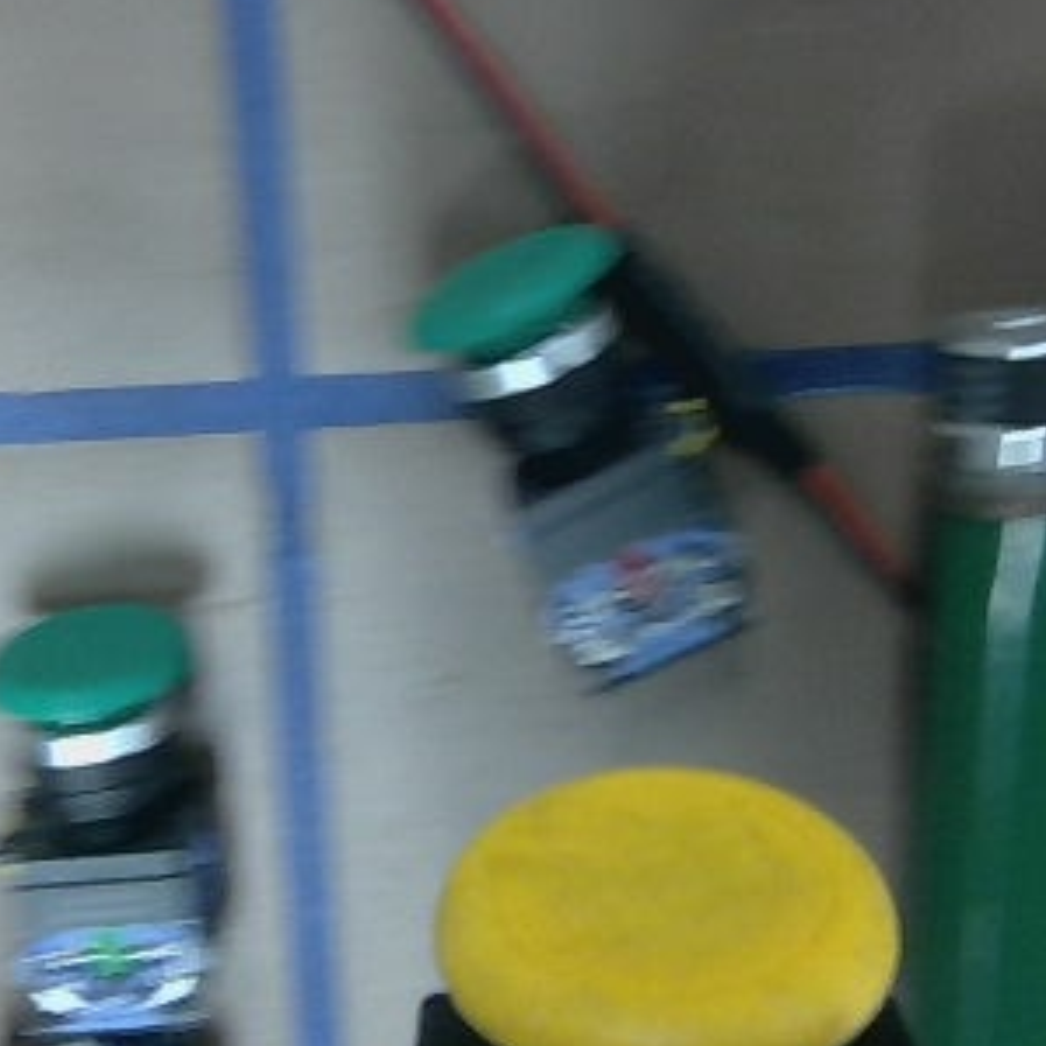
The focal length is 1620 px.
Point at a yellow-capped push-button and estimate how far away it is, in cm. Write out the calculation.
Position in the image: (662, 932)
Endpoints: (439, 934), (897, 934)
Apparent size = 897 - 439 = 458 px
Actual size ~ 3.9 cm
Depth = focal length * actual size / apparent size = 1620 * 3.9 / 458 = 13.8 cm
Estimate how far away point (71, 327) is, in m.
0.296
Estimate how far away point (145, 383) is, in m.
0.300
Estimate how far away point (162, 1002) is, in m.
0.315
